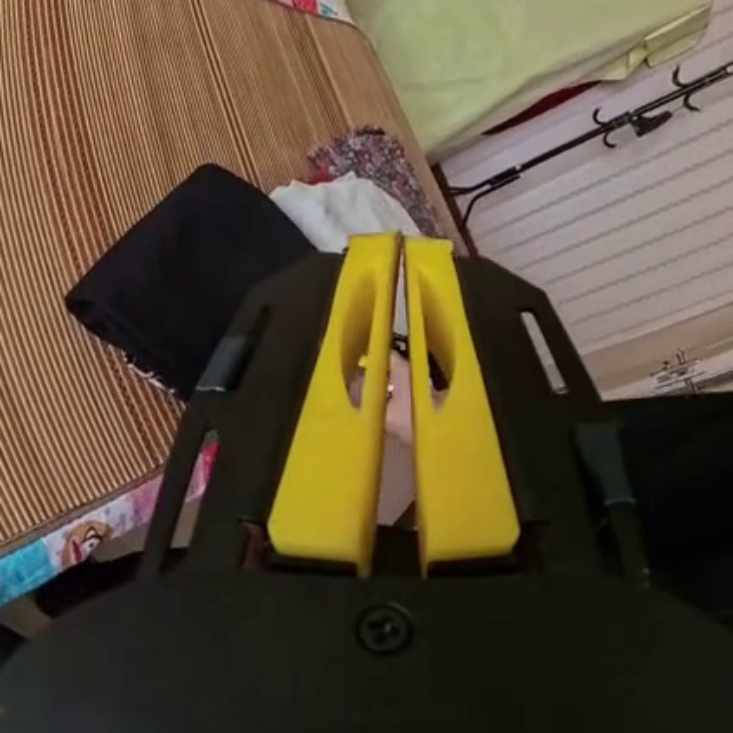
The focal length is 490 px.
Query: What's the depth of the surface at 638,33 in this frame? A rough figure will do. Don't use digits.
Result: one hundred fifty-four centimetres
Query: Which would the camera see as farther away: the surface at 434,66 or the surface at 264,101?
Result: the surface at 434,66
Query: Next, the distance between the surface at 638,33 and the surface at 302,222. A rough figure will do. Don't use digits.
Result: one hundred eighty-eight centimetres
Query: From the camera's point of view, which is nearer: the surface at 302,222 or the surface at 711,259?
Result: the surface at 302,222
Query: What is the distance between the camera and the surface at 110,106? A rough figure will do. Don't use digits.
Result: fifty-seven centimetres
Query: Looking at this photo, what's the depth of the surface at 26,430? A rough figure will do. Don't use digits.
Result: forty-four centimetres
